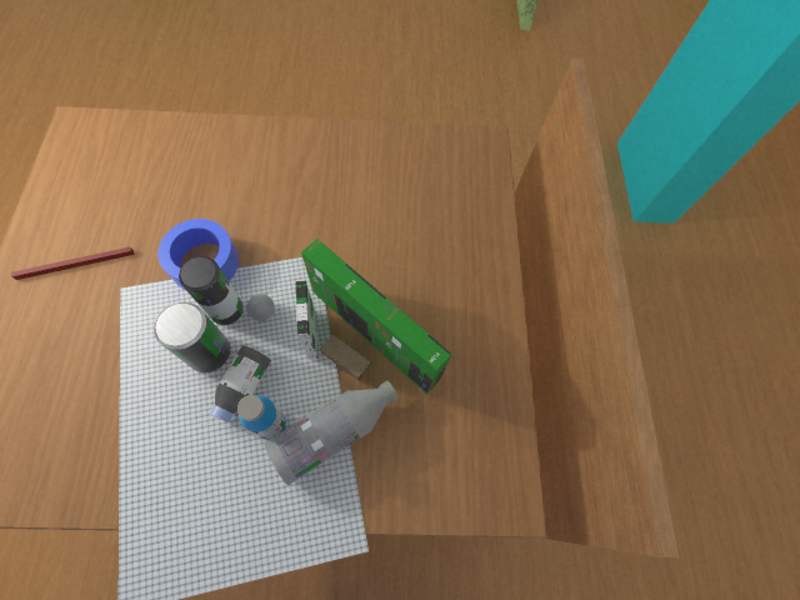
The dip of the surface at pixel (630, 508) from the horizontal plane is 90°.
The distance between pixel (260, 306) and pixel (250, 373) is 10.3 cm.
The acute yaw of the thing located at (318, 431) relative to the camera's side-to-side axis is 33°.
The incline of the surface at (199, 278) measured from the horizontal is 0°.
